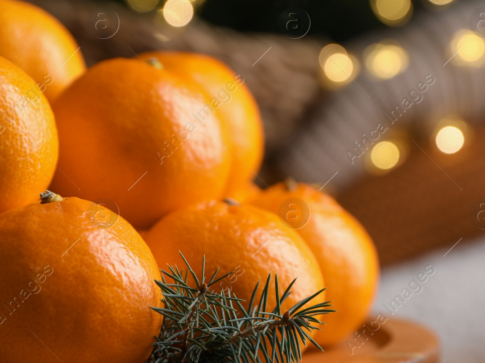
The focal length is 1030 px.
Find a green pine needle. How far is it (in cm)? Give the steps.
Location: (227, 330)
Endpoints: (156, 337), (323, 322)
Size in the image = sqrt((323 - 156)**2 + (337 - 322)**2) = 168 px
True size ~ 4.8 cm
Distance from the camera = focal length * true size / size in the image = 1030 * 4.8 / 168 = 29.4 cm
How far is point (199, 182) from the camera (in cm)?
34.4
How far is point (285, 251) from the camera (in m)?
0.322
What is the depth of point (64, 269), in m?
0.282
